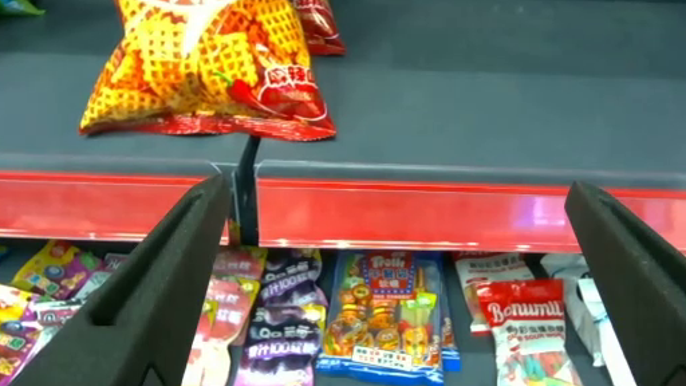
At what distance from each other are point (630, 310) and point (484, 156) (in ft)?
0.46

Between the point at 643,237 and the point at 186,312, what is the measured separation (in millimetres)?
102

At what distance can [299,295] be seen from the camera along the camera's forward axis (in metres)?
0.54

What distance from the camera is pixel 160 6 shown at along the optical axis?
213 millimetres

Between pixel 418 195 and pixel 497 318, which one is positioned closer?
pixel 418 195

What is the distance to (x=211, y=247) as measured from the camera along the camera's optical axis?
0.363ft

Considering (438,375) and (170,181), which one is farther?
(438,375)

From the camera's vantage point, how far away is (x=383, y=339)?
0.47 meters

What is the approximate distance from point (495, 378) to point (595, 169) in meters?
0.33

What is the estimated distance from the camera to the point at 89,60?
310 mm

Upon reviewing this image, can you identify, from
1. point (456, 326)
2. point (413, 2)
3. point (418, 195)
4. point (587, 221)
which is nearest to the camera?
point (587, 221)

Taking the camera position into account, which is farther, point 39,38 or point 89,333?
point 39,38

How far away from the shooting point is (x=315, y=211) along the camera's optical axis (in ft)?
0.71

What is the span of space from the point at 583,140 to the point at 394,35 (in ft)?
0.54

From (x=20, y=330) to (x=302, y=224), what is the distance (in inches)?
19.05

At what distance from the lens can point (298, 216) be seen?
0.22 m

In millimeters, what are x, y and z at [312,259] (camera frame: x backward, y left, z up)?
(-572, 37, -87)

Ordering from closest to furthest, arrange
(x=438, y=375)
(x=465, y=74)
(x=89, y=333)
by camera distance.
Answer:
1. (x=89, y=333)
2. (x=465, y=74)
3. (x=438, y=375)

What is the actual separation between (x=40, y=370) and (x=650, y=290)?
10.8 cm

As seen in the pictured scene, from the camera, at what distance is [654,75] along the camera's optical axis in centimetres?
29.3

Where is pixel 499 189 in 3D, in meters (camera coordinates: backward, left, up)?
(-0.211, -0.076, 0.001)

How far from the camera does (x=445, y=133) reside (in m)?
0.24

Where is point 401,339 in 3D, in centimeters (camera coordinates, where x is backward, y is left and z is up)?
(-47.4, -6.4, -16.1)
